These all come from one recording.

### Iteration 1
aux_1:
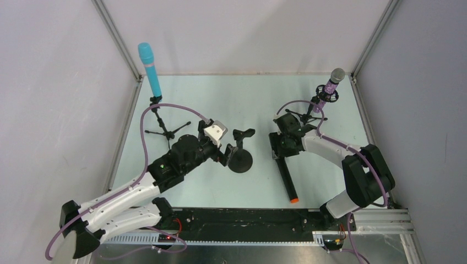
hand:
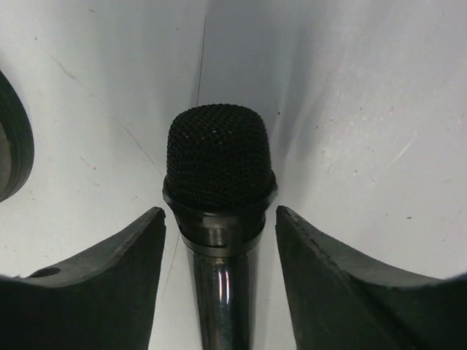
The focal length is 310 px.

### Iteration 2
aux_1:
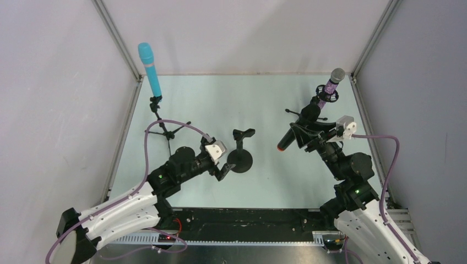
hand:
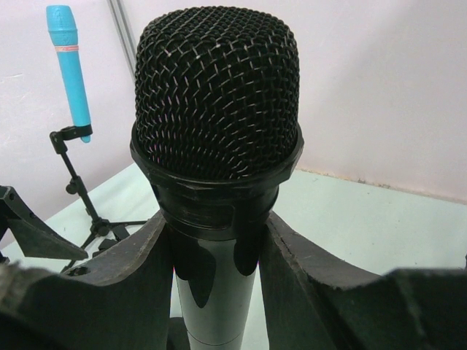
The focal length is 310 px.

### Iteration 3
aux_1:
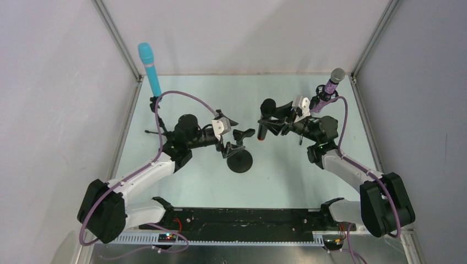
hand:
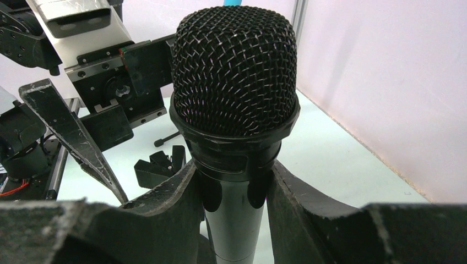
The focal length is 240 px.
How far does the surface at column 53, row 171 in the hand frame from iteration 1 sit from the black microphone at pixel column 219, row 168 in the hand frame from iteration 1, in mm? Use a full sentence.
The surface at column 53, row 171 in the hand frame from iteration 1 lies at a distance from the black microphone at pixel column 219, row 168 in the hand frame from iteration 1 of about 114 mm.
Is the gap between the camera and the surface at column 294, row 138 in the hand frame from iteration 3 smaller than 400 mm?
No
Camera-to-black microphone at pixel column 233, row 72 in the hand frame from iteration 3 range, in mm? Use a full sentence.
Measured from the camera, the black microphone at pixel column 233, row 72 in the hand frame from iteration 3 is 74 mm away.
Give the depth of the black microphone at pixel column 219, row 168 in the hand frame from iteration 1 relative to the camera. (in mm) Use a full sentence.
The camera sees the black microphone at pixel column 219, row 168 in the hand frame from iteration 1 at a depth of 127 mm.
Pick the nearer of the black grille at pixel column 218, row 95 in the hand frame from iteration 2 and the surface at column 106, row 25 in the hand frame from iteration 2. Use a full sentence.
Measured from the camera, the closer of the black grille at pixel column 218, row 95 in the hand frame from iteration 2 and the surface at column 106, row 25 in the hand frame from iteration 2 is the black grille at pixel column 218, row 95 in the hand frame from iteration 2.
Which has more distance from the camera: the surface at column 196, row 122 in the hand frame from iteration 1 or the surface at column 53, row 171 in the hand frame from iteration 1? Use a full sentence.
Between the surface at column 53, row 171 in the hand frame from iteration 1 and the surface at column 196, row 122 in the hand frame from iteration 1, the object deeper in the scene is the surface at column 53, row 171 in the hand frame from iteration 1.
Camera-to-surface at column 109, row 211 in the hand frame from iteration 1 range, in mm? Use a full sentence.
The surface at column 109, row 211 in the hand frame from iteration 1 is at a depth of 191 mm.
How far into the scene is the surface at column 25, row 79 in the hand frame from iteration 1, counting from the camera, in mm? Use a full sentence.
The depth of the surface at column 25, row 79 in the hand frame from iteration 1 is 156 mm.
